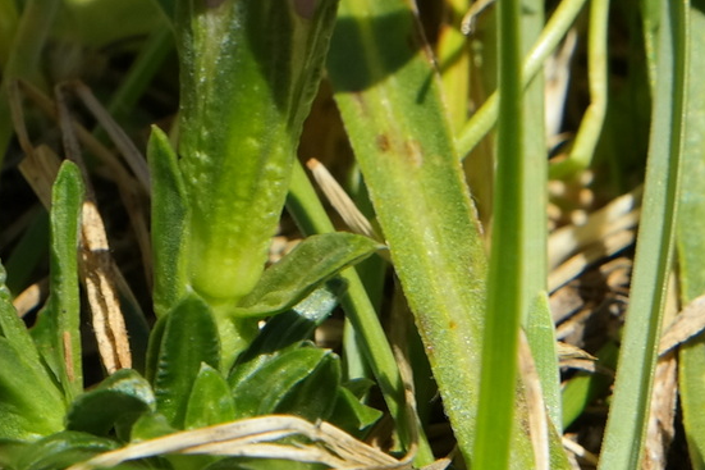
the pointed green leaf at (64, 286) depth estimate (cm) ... 8.5
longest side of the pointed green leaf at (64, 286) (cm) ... 1.0
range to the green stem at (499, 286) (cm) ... 7.6
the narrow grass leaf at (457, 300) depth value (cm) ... 9.3
